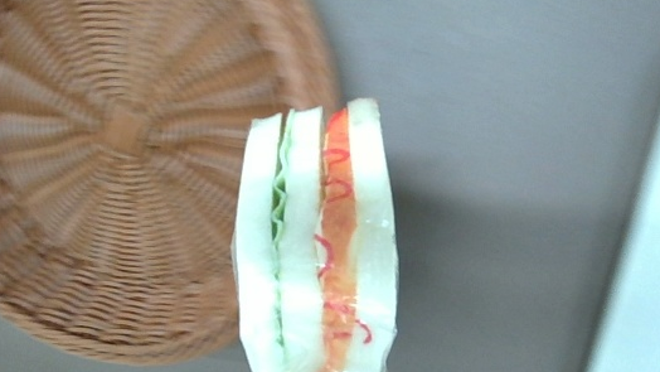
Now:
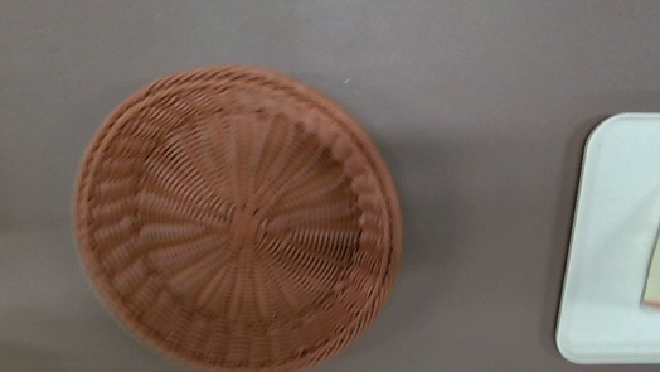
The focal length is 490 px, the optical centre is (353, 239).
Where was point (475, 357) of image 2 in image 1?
out of view
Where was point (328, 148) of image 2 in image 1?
[252, 21]
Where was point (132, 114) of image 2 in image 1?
out of view
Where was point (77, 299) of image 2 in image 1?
out of view
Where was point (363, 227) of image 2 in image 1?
hidden
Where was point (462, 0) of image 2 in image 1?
out of view
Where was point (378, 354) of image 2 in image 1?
hidden
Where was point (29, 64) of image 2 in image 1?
out of view
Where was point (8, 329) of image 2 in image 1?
out of view
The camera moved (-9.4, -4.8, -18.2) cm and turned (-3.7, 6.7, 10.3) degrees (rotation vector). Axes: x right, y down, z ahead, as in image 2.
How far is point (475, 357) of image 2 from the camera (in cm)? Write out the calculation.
Same point in image 1: out of view, so can't triangulate
Depth ≈ 54.5 cm
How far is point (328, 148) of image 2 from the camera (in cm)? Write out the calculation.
Same point in image 1: (252, 21)
Lens distortion: small
With the camera's turn undone = (252, 21) rotated by (3.7, -6.7, -10.3) degrees = (143, 2)
Shift in x = 143 - 328 = -185 px
Pixels from centre = 143 - 353 = -210 px
Depth = (focal length · move right - pixels from centre · move ahead) / shift = (490 · (-9.4) - (-210) · (-18.2)) / (-185) = (-4606 - 3822) / (-185) = -8428 / (-185) = 45.6 cm
